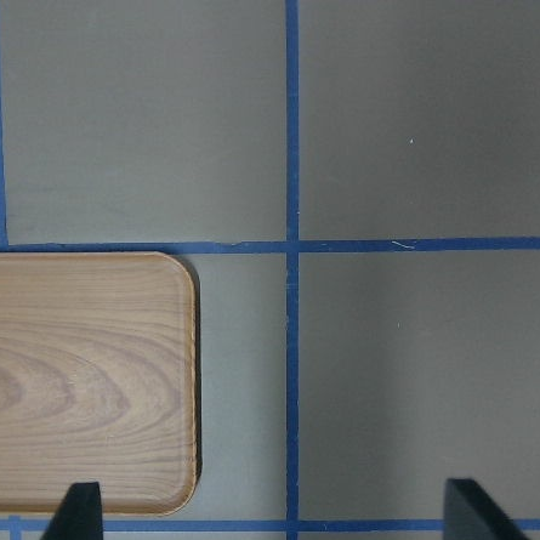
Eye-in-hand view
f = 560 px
Q: Given the gripper's current pointing direction, how far ahead of the fingertips is the tray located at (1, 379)? Round it. Use a full sentence.
A: The gripper's remaining advance to be level with the tray is 32 cm.
Q: Where's the tray relative to the claw, left or right? Use a full sentence.
A: In the photo, the tray is found to the left of the gripper.
